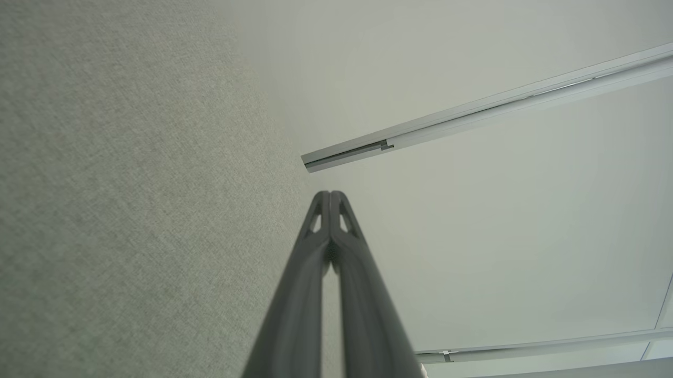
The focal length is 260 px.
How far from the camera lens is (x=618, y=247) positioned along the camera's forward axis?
0.684 metres

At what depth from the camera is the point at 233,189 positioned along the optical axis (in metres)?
0.238

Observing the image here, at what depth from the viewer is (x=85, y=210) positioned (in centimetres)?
13.1

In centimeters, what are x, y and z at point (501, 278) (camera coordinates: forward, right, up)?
(81.1, 53.4, -31.3)

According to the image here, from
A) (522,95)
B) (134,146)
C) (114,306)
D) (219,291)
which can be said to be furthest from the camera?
(522,95)

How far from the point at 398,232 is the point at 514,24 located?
1.982 ft

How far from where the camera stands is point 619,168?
23.55 inches

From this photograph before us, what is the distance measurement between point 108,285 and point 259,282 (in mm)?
122

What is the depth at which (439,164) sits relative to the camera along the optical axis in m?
0.697

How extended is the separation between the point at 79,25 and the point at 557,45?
756 mm

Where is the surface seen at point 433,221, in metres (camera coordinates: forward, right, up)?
(0.781, 0.299, -0.122)

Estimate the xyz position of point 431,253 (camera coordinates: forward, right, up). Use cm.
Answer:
(83.8, 31.7, -23.8)

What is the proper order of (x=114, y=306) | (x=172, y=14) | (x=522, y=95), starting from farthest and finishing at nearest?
(x=522, y=95), (x=172, y=14), (x=114, y=306)

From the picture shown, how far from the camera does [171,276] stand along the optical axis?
0.536 ft

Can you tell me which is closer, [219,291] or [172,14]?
[219,291]

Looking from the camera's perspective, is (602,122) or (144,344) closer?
(144,344)

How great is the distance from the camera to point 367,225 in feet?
2.709

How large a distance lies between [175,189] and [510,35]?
0.675 meters

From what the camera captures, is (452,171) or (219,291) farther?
(452,171)

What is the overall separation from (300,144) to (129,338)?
2.041ft

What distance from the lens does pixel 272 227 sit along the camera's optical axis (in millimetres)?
276

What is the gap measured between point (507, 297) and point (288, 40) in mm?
1019

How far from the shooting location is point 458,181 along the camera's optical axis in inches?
27.99
